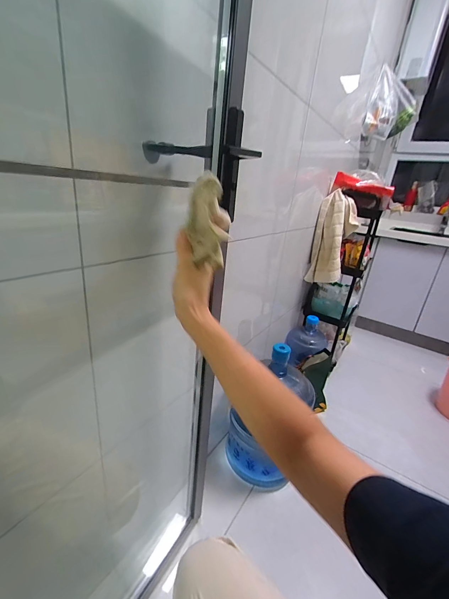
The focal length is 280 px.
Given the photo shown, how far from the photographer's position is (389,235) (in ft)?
5.836

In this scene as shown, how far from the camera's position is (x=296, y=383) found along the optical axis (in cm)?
89.3

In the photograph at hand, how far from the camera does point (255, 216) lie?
5.167 feet

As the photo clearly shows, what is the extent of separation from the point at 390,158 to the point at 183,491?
2614 mm

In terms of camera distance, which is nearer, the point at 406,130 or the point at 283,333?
the point at 283,333

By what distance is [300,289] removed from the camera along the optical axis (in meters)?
1.428

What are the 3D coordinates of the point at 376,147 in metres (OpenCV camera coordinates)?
(1.168, -1.170, 2.126)

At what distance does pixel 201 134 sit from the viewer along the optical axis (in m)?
0.457

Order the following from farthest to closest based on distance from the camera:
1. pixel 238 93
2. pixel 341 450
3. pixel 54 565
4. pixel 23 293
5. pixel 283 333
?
pixel 283 333 → pixel 54 565 → pixel 23 293 → pixel 238 93 → pixel 341 450

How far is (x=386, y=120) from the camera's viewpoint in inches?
58.77

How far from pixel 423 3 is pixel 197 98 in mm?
2135

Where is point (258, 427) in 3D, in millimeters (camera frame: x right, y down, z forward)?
(42, 158, 343)

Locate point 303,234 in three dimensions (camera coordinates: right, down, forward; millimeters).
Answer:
(389, -317, 1353)

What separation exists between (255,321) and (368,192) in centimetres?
81.6

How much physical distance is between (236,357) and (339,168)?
1.281 metres

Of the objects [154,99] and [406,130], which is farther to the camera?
[406,130]

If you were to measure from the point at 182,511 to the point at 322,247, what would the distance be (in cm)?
114.1

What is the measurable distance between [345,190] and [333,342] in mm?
753

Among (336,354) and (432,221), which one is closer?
(336,354)

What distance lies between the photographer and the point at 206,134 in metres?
0.455

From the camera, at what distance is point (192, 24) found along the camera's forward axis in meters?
0.405

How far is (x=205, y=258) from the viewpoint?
0.331 m

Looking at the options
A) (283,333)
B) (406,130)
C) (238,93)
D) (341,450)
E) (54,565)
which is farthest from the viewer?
(406,130)
